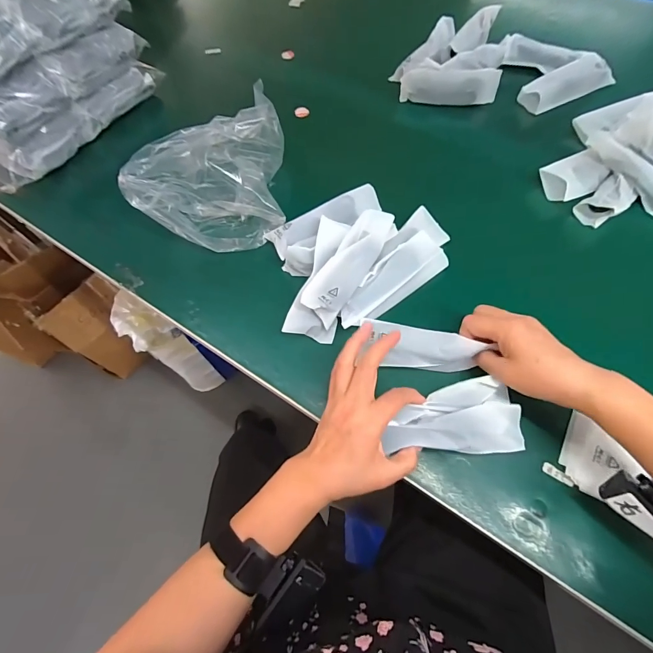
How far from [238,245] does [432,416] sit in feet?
1.06

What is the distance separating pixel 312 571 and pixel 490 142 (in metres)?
0.69

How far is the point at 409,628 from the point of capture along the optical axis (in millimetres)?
245

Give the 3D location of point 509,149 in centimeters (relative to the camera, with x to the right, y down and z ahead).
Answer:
(31.2, -30.2, 62.4)

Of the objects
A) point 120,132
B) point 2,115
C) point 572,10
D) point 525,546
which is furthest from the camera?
point 572,10

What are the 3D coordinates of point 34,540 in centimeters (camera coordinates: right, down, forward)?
(-85.0, 62.4, 106.3)

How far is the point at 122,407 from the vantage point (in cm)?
123.5

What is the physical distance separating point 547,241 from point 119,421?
132.0 centimetres

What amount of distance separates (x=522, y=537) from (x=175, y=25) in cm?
137.1

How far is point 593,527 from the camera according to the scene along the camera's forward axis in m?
0.34

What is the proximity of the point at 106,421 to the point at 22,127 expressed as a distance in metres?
0.95

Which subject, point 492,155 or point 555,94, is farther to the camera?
point 492,155

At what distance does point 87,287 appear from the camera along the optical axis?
1.00m

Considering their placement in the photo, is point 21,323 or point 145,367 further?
point 145,367

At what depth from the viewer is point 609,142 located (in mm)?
489

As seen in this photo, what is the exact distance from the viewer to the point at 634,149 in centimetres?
47.7

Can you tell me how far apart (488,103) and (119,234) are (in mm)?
609

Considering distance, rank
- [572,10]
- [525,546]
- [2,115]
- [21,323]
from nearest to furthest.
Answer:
1. [525,546]
2. [2,115]
3. [572,10]
4. [21,323]

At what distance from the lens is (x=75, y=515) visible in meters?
1.13

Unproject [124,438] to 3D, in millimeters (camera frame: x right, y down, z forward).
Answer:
(-694, 386, 1253)

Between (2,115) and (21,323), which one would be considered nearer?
(2,115)

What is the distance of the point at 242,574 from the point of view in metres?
0.30

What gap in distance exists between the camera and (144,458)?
1.32 m
